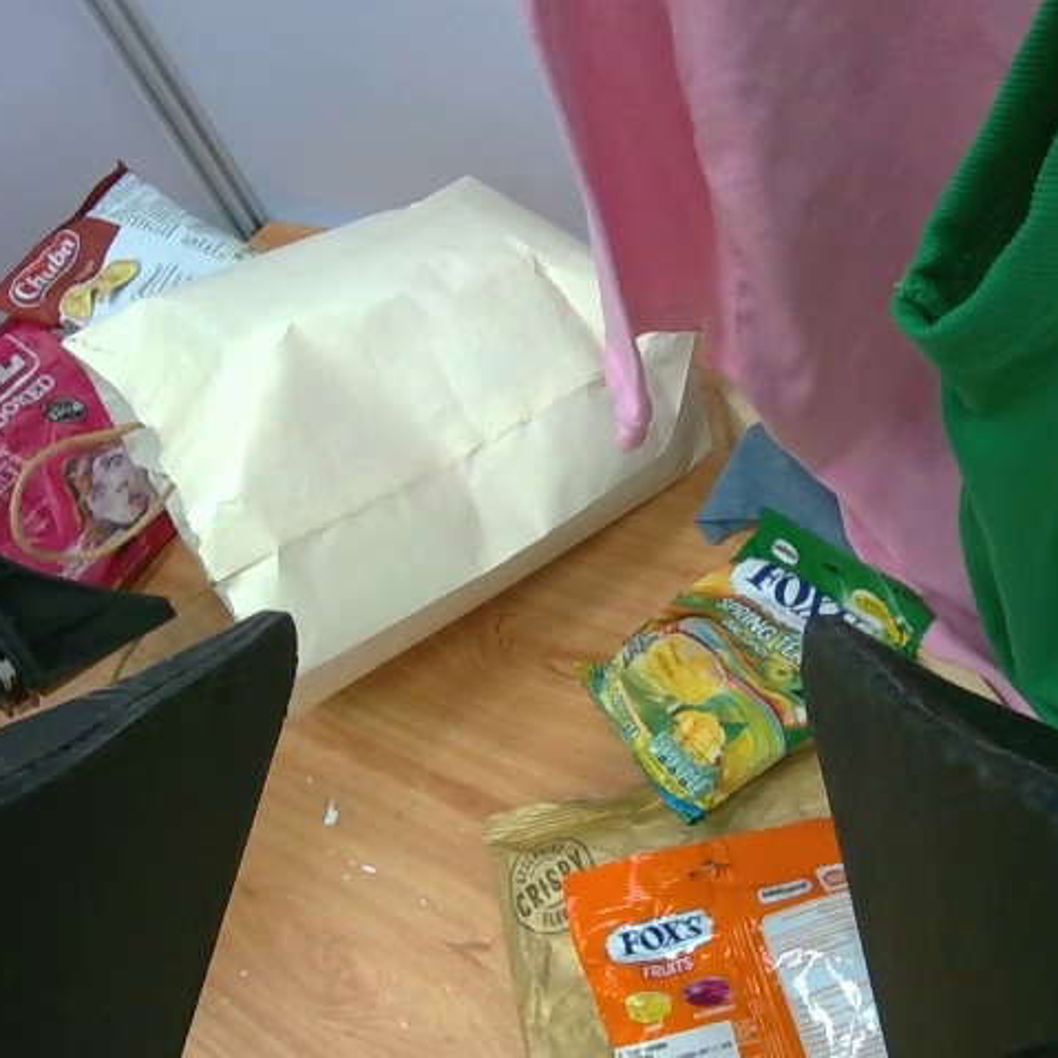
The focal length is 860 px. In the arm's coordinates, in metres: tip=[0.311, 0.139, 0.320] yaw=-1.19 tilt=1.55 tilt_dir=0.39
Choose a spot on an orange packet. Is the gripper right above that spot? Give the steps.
Orange packet: pixel (716, 946)
Where the gripper would land: (706, 962)
Error right in the picture: about 0.005 m
Error up in the picture: about 0.005 m
Picture right, in the arm's axes = (cos(yaw), sin(yaw)) = (cos(-1.19), sin(-1.19)) = (0.372, -0.928)
Picture up, in the arm's axes = (-sin(yaw), cos(yaw)) = (0.928, 0.372)
Move = error right * picture right + error up * picture up = 0.005 * (0.372, -0.928) + 0.005 * (0.928, 0.372) = (0.007, -0.003) m
Goal = tip + move = (0.311, 0.139) + (0.007, -0.003) = (0.318, 0.136) m
Distance to move = sqrt(0.007^2 + (-0.003)^2) = 0.008 m
Lined up (within 0.02 m)? 0.008 < 0.02, so yes
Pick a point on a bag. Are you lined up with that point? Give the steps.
Bag: pixel (374, 405)
Where the gripper would land: (706, 962)
Error right in the picture: about -0.148 m
Error up in the picture: about 0.267 m
Picture right, in the arm's axes = (cos(yaw), sin(yaw)) = (cos(-1.19), sin(-1.19)) = (0.372, -0.928)
Picture up, in the arm's axes = (-sin(yaw), cos(yaw)) = (0.928, 0.372)
Move = error right * picture right + error up * picture up = -0.148 * (0.372, -0.928) + 0.267 * (0.928, 0.372) = (0.193, 0.237) m
Goal = tip + move = (0.311, 0.139) + (0.193, 0.237) = (0.504, 0.376) m
Distance to move = sqrt(0.193^2 + 0.237^2) = 0.306 m
Lined up (within 0.02 m)? 0.306 >= 0.02, so no
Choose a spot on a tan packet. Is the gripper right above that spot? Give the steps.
Tan packet: pixel (540, 842)
Where the gripper would land: (706, 962)
Error right in the picture: about -0.079 m
Error up in the picture: about 0.064 m
Picture right, in the arm's axes = (cos(yaw), sin(yaw)) = (cos(-1.19), sin(-1.19)) = (0.372, -0.928)
Picture up, in the arm's axes = (-sin(yaw), cos(yaw)) = (0.928, 0.372)
Move = error right * picture right + error up * picture up = -0.079 * (0.372, -0.928) + 0.064 * (0.928, 0.372) = (0.030, 0.097) m
Goal = tip + move = (0.311, 0.139) + (0.030, 0.097) = (0.341, 0.236) m
Distance to move = sqrt(0.030^2 + 0.097^2) = 0.102 m
Lined up (within 0.02 m)? 0.102 >= 0.02, so no
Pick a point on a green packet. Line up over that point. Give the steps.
Green packet: pixel (699, 692)
Where the gripper would land: (706, 962)
Error right in the picture: about 0.007 m
Error up in the picture: about 0.121 m
Picture right, in the arm's axes = (cos(yaw), sin(yaw)) = (cos(-1.19), sin(-1.19)) = (0.372, -0.928)
Picture up, in the arm's axes = (-sin(yaw), cos(yaw)) = (0.928, 0.372)
Move = error right * picture right + error up * picture up = 0.007 * (0.372, -0.928) + 0.121 * (0.928, 0.372) = (0.115, 0.039) m
Goal = tip + move = (0.311, 0.139) + (0.115, 0.039) = (0.426, 0.178) m
Distance to move = sqrt(0.115^2 + 0.039^2) = 0.121 m
Lined up before the move (within 0.02 m)? 0.121 >= 0.02, so no
